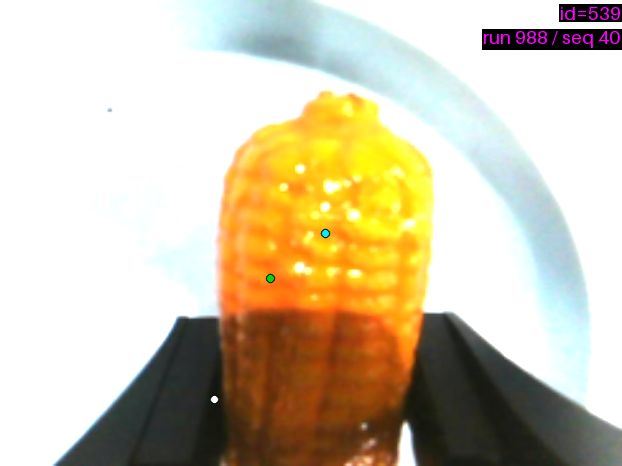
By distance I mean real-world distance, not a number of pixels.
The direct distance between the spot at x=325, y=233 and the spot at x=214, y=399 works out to 0.038 m.
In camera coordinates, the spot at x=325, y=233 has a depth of 0.080 m.
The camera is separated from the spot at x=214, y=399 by 0.089 m.
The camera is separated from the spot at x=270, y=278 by 0.082 m.
